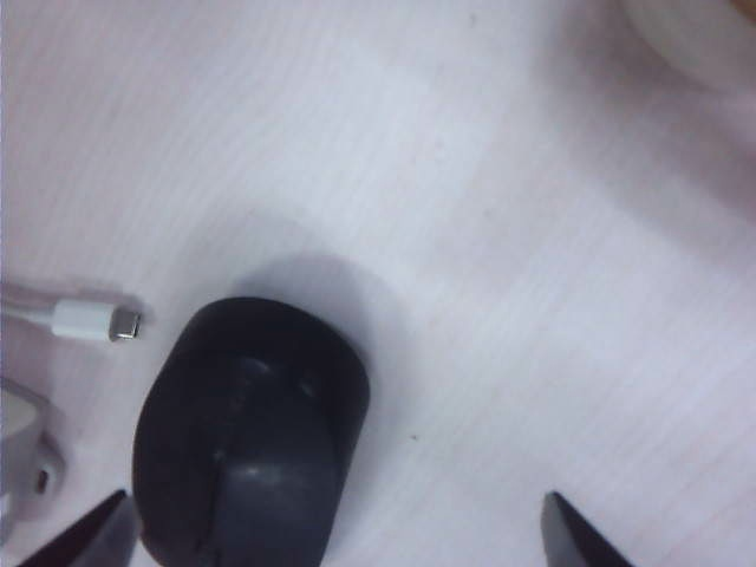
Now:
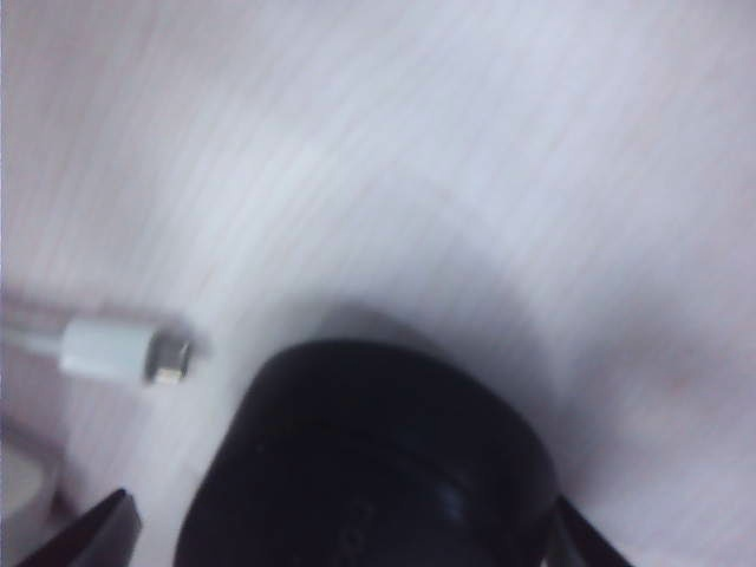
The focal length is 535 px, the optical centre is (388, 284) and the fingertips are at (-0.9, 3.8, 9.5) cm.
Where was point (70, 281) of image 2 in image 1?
[58, 275]
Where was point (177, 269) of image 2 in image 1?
[132, 265]
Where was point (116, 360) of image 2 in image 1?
[91, 325]
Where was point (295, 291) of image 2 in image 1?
[209, 275]
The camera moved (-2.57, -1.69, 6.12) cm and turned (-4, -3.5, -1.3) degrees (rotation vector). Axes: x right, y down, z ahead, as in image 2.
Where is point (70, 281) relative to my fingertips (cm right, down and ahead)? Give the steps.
Match in image 1: (58, 275)
Lens distortion: small
Corrected for the turn = (58, 275) rotated by (4, 3.5, 1.3) degrees = (101, 232)
Disparity in y = 232 − 281 = -49 px
Pixels from centre = 232 − 284 = -52 px
Depth = (focal length × move down − pixels from centre × move ahead) ÷ disparity = (535 × (-1.69) − (-52) × 6.12) ÷ (-49) = (-904.15 − (-318.24)) ÷ (-49) = -585.91 ÷ (-49) = 12.0 cm
Right of the camera = (x − centre x) × depth ÷ focal length = (70 − 388) × 12.0 ÷ 535 = -7.1 cm
Down from the camera = (y − centre y) × depth ÷ focal length = (281 − 284) × 12.0 ÷ 535 = -0.1 cm
From the fingertips = (right, down, depth) − fingertips = (-7.1, -0.1, 12.0) − (-0.9, 3.8, 9.5) = (-6.2, -3.9, 2.5) cm
Between the fingers? no
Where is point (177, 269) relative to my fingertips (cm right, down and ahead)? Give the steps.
Match in image 1: (132, 265)
Lens distortion: small
Corrected for the turn = (132, 265) rotated by (4, 3.5, 1.3) degrees = (171, 223)
Disparity in y = 223 − 269 = -46 px
Pixels from centre = 223 − 284 = -61 px
Depth = (focal length × move down − pixels from centre × move ahead) ÷ disparity = (535 × (-1.69) − (-61) × 6.12) ÷ (-46) = (-904.15 − (-373.32)) ÷ (-46) = -530.83 ÷ (-46) = 11.5 cm
Right of the camera = (x − centre x) × depth ÷ focal length = (177 − 388) × 11.5 ÷ 535 = -4.5 cm
Down from the camera = (y − centre y) × depth ÷ focal length = (269 − 284) × 11.5 ÷ 535 = -0.3 cm
From the fingertips = (right, down, depth) − fingertips = (-4.5, -0.3, 11.5) − (-0.9, 3.8, 9.5) = (-3.6, -4.1, 2.0) cm
Between the fingers? no
